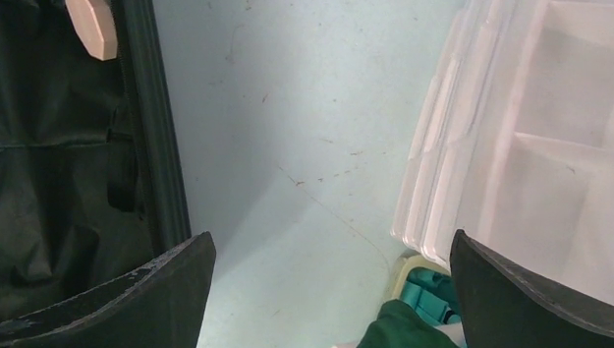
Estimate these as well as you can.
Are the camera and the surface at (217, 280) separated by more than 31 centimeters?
Yes.

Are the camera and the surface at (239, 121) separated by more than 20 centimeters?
Yes.

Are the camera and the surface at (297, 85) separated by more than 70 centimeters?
No.

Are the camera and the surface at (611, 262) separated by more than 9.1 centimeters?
Yes.

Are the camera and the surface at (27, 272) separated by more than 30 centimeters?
Yes.

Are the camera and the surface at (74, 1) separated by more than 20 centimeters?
Yes.

